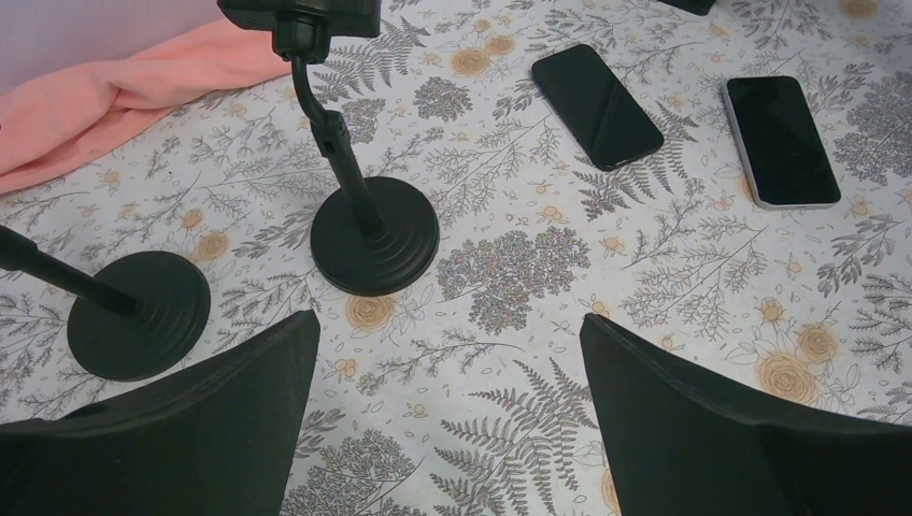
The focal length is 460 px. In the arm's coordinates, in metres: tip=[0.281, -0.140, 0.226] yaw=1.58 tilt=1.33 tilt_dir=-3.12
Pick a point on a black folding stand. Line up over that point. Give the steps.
Black folding stand: at (141, 306)
Where the gripper would land: (470, 417)
Offset right in the picture ~ -0.269 m
Offset up in the picture ~ 0.085 m
Picture right, in the arm's axes = (cos(yaw), sin(yaw)) = (cos(1.58), sin(1.58)) = (-0.009, 1.000)
Picture up, in the arm's axes = (-sin(yaw), cos(yaw)) = (-1.000, -0.009)
Move = offset right * picture right + offset up * picture up = -0.269 * (-0.009, 1.000) + 0.085 * (-1.000, -0.009) = (-0.083, -0.270) m
New position = tip + move = (0.281, -0.140) + (-0.083, -0.270) = (0.198, -0.410) m
Length of the move = sqrt((-0.083)**2 + (-0.270)**2) = 0.282 m
Lined up before the move (within 0.02 m)? 0.282 >= 0.02, so no
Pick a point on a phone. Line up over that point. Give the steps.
Phone: at (609, 124)
Where the gripper would land: (470, 417)
Offset right in the picture ~ 0.136 m
Offset up in the picture ~ 0.267 m
Picture right, in the arm's axes = (cos(yaw), sin(yaw)) = (cos(1.58), sin(1.58)) = (-0.009, 1.000)
Picture up, in the arm's axes = (-sin(yaw), cos(yaw)) = (-1.000, -0.009)
Move = offset right * picture right + offset up * picture up = 0.136 * (-0.009, 1.000) + 0.267 * (-1.000, -0.009) = (-0.268, 0.134) m
New position = tip + move = (0.281, -0.140) + (-0.268, 0.134) = (0.013, -0.006) m
Length of the move = sqrt((-0.268)**2 + 0.134**2) = 0.300 m
Lined up before the move (within 0.02 m)? 0.300 >= 0.02, so no
